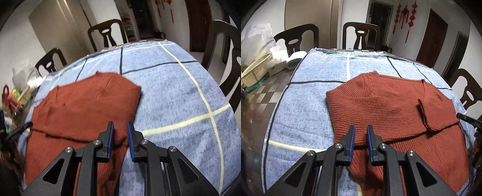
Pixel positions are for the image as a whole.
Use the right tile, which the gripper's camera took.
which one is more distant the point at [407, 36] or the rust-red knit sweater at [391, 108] The point at [407, 36]
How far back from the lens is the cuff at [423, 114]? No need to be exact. About 17 centimetres
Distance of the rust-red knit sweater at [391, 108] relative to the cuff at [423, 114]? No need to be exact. About 8 centimetres
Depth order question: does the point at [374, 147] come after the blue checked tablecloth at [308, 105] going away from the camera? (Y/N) N
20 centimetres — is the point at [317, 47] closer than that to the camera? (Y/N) N
